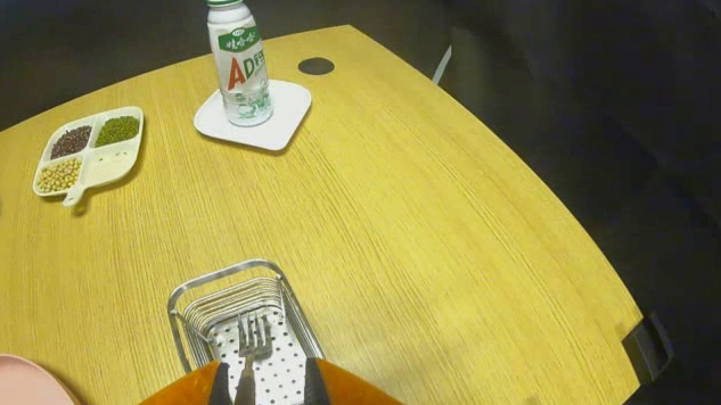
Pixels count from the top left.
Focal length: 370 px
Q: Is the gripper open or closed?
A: It looks partly open.
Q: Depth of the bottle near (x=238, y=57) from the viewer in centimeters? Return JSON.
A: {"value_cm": 35.2}
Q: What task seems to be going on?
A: Picking up or placing a fork at the metal basket.
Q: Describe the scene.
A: A light wooden table holds a white and green bottle on a white square plate, a divided white dish with beans or grains, and part of a pink plate. Near the bottom, orange and black gripper fingers are at a metal wire basket with a fork in it. The area around the table is dark.
